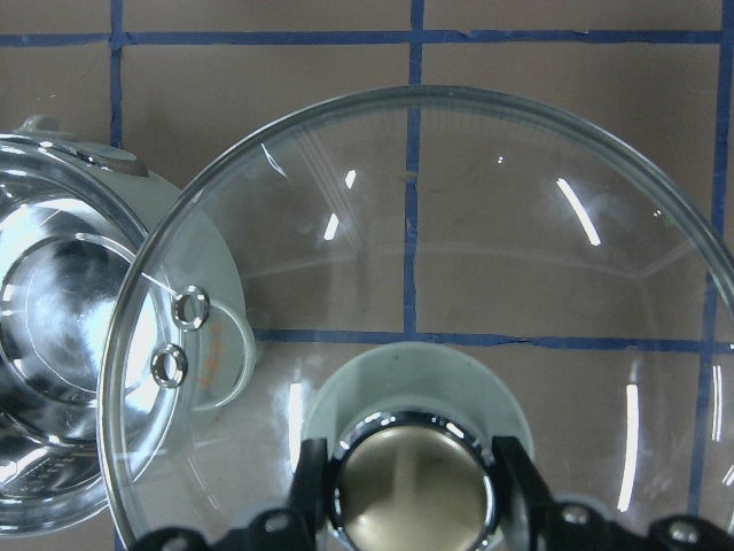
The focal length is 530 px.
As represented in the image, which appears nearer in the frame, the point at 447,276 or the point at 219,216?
the point at 219,216

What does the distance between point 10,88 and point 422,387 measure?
18.25 inches

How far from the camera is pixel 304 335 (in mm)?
429

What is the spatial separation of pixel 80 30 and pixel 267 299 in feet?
0.89

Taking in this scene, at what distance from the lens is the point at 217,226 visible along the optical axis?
219 mm

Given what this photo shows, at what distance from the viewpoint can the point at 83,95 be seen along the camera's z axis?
0.44 meters

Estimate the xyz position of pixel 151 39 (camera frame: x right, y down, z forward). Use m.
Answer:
(-0.176, -0.191, 0.431)

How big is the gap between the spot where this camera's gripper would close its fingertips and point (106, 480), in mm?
123

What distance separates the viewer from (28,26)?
17.17 inches

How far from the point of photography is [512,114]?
0.19 m

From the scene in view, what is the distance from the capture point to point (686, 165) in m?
0.41

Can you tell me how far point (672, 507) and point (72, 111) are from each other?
0.59 metres

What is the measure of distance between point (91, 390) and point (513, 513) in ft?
1.21

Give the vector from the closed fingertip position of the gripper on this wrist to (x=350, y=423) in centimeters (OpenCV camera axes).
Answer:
(-1.7, -1.6, -0.9)

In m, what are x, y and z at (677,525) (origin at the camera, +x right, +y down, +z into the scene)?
(0.060, 0.048, 0.103)

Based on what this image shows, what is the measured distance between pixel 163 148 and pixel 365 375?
35.0 cm

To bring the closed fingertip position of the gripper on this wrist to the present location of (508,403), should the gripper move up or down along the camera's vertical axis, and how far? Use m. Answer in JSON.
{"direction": "up", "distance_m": 0.020}

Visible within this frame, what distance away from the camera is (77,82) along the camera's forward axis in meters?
0.44

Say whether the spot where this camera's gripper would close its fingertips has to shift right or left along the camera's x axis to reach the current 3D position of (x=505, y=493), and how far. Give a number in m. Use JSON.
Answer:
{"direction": "right", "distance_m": 0.023}

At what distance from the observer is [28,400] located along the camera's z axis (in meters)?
0.40

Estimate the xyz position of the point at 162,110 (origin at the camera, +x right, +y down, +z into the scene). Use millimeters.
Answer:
(-169, -134, 434)

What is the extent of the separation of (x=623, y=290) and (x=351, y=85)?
10.62 inches

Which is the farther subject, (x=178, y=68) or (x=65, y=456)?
(x=178, y=68)

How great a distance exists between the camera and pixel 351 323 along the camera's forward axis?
0.44m

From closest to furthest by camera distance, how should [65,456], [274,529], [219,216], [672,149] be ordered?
[274,529] < [219,216] < [65,456] < [672,149]

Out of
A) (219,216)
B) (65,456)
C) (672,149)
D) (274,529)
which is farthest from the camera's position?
(672,149)

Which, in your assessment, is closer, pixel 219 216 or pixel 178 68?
pixel 219 216
